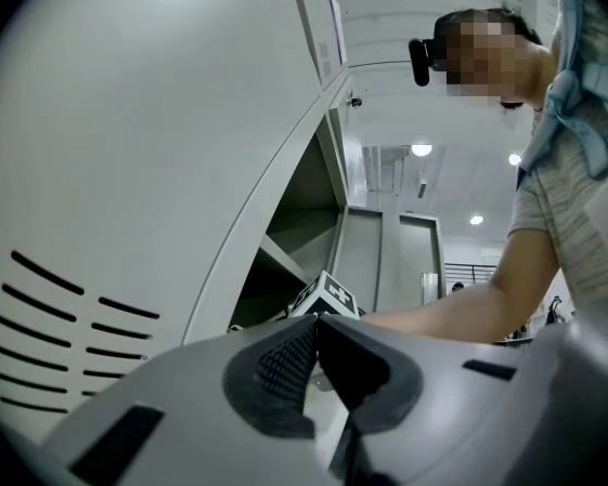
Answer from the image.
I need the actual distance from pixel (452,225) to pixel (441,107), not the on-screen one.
523 cm
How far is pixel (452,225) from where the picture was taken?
432 cm
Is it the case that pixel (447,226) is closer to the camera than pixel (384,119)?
No
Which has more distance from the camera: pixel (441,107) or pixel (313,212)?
Pixel (441,107)
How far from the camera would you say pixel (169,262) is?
7 cm
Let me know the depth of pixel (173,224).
7 cm
